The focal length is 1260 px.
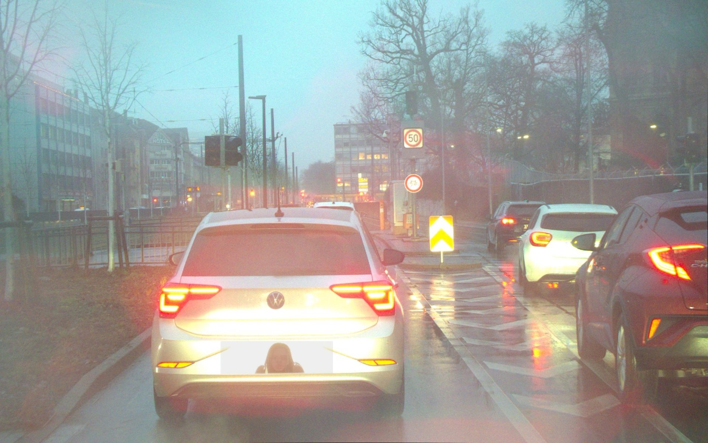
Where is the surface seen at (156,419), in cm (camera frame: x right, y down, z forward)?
(-120, 124, 779)

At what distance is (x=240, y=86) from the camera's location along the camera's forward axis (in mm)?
7774

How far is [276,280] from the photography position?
7886 mm

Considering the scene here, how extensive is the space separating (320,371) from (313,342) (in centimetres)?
19

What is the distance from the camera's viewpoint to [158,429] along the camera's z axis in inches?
305

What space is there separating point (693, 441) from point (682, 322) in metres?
0.76

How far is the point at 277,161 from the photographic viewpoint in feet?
25.7

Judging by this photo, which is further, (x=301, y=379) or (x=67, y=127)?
(x=301, y=379)

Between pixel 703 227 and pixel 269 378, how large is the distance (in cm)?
298

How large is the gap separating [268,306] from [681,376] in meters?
2.75

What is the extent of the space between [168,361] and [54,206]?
1234mm

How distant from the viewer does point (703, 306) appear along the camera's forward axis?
26.9 feet

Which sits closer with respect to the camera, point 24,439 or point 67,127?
point 67,127

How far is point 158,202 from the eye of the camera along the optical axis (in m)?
7.74

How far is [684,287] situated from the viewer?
8294mm

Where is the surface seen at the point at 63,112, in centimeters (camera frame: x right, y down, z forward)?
(-167, -60, 731)

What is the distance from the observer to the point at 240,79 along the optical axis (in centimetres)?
774

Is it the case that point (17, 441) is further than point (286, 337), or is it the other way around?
point (286, 337)

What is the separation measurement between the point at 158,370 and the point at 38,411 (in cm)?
146

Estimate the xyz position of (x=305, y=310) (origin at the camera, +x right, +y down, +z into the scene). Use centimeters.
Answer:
(-29, 58, 788)

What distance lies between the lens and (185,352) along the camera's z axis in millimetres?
7833
